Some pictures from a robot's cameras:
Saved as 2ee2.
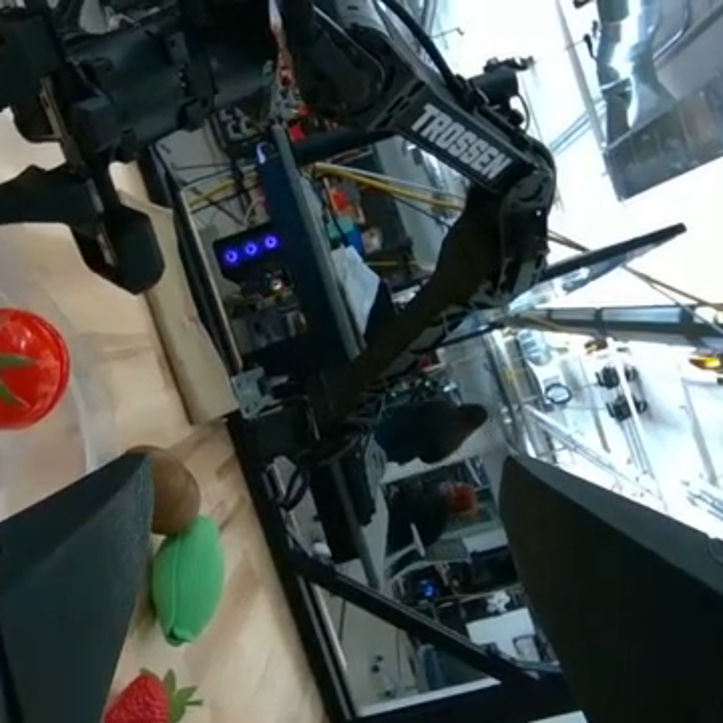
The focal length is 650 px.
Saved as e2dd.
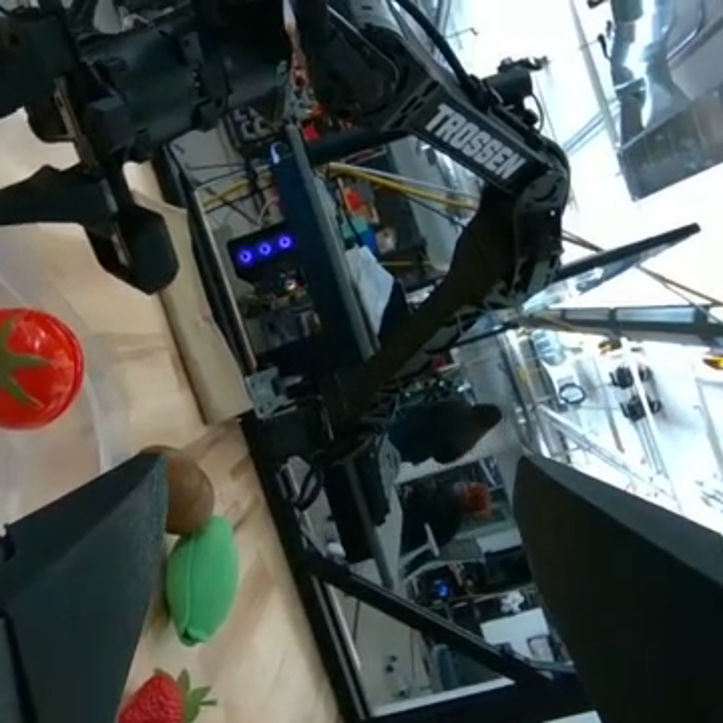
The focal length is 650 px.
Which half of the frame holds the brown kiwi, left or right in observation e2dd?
left

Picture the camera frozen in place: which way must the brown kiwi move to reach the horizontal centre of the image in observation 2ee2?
right

